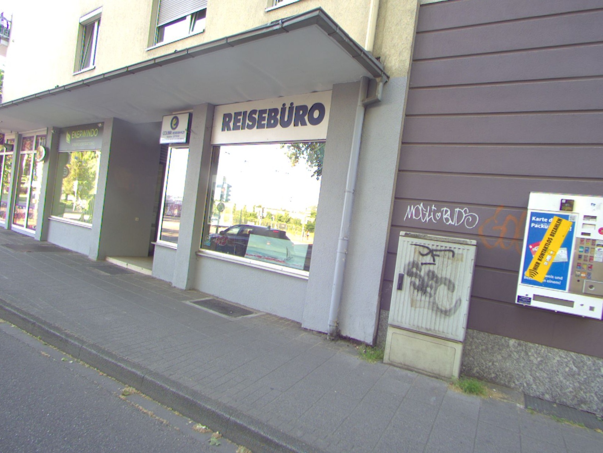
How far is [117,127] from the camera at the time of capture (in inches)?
340

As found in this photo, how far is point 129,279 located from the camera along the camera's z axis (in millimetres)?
6954

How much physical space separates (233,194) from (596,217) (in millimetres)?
4808

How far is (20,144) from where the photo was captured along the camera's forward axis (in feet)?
41.6

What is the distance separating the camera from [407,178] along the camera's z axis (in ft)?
14.1

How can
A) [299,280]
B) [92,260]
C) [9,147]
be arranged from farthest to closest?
1. [9,147]
2. [92,260]
3. [299,280]

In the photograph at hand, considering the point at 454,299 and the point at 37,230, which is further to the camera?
the point at 37,230

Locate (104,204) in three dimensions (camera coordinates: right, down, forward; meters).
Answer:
(-4.48, -0.49, 8.58)

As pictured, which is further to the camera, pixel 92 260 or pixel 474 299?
pixel 92 260

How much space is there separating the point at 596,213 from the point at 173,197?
6.53m

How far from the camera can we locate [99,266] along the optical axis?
26.4 ft

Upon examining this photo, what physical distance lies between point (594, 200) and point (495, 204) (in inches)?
32.1

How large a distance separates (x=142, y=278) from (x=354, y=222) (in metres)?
4.65

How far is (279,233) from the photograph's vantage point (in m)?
10.2

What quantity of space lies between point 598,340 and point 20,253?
10.4m

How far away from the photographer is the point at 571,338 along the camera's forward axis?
11.3ft

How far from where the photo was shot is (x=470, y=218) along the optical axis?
12.9 ft

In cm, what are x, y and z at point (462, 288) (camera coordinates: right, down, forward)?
(159, 59, 364)

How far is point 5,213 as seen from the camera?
1326 cm

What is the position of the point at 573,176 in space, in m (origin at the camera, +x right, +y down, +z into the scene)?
(2.60, -0.46, 3.53)

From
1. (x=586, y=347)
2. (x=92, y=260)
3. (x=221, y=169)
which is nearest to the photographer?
(x=586, y=347)

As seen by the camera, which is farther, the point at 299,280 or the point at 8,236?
the point at 8,236

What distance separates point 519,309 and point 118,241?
27.4 ft
